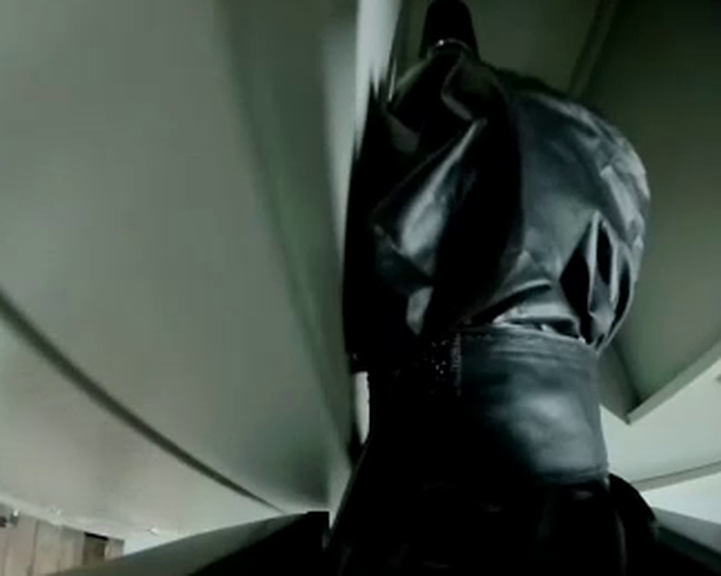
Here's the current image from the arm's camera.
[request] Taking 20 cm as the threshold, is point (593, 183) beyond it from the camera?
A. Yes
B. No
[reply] B.
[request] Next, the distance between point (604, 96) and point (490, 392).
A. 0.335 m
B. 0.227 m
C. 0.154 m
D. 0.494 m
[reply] A.
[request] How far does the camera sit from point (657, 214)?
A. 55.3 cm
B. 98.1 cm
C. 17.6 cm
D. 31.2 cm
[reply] C.
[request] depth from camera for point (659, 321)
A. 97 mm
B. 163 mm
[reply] B.
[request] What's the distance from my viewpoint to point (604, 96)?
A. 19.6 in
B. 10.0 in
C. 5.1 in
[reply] B.
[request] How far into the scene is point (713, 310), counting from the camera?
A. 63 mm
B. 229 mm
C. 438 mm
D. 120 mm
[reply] D.
